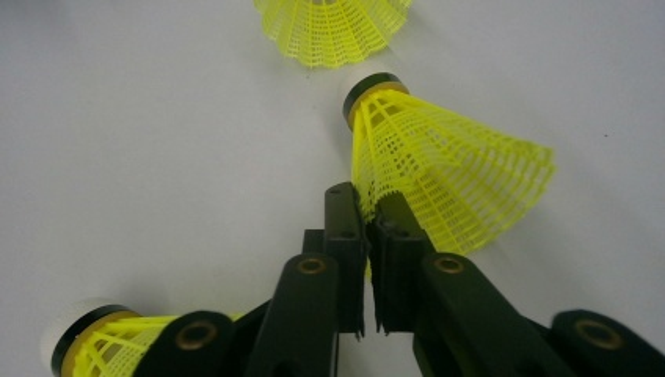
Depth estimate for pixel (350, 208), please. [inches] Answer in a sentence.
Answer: Pixel (350, 208) appears at a camera distance of 3.5 inches.
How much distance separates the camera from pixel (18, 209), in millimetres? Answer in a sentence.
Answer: The z-distance from the camera to pixel (18, 209) is 157 millimetres.
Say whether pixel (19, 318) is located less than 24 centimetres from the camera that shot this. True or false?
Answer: true
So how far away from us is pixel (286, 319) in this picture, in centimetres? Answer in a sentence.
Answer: Pixel (286, 319) lies at roughly 5.4 centimetres from the camera.
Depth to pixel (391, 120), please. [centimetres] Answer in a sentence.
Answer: The depth of pixel (391, 120) is 10.3 centimetres.
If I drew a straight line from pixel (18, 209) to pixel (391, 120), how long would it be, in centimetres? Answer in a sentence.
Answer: The 3D distance between pixel (18, 209) and pixel (391, 120) comes to 17.4 centimetres.
